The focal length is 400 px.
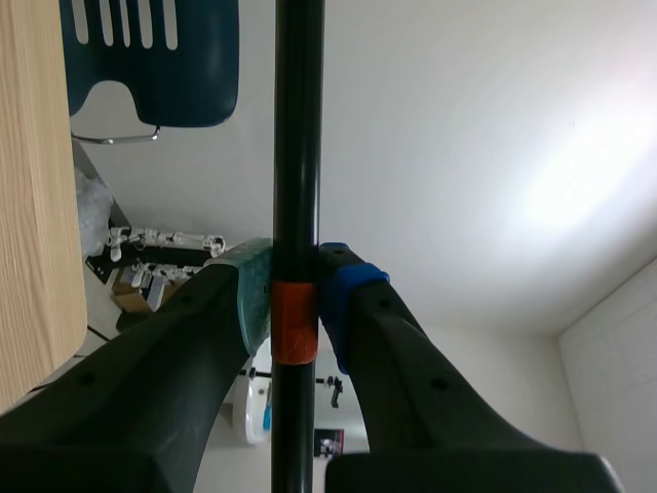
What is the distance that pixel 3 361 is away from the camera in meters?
0.421

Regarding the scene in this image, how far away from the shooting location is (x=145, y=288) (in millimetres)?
1960

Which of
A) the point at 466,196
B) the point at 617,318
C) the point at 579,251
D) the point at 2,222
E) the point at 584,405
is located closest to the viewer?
the point at 2,222

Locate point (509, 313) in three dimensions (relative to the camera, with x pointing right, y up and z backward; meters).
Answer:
(0.962, -0.382, -2.204)

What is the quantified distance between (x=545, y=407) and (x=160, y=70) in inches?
94.96

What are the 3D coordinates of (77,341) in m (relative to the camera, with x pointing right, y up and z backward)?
(-0.353, -0.133, -0.544)

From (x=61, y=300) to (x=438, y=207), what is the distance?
1355mm

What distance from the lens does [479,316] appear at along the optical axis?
225.8cm

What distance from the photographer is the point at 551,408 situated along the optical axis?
219.9 centimetres

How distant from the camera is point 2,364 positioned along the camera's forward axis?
1.377 feet

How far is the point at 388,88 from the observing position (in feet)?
4.000

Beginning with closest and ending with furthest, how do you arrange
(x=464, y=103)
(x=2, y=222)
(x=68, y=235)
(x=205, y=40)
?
(x=2, y=222)
(x=68, y=235)
(x=205, y=40)
(x=464, y=103)

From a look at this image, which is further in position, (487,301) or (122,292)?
(487,301)

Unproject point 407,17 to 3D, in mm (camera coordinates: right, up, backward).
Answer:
(190, 598, -1052)

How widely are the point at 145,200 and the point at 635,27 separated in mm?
1767

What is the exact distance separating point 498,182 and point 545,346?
1393mm

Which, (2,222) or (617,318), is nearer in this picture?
(2,222)

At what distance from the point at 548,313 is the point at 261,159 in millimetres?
1729

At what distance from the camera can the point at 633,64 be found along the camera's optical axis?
1.082 m

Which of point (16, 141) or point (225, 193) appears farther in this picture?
point (225, 193)

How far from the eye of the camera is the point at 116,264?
176.1 cm

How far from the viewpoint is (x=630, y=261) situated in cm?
174.1

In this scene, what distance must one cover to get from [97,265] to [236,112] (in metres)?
0.939
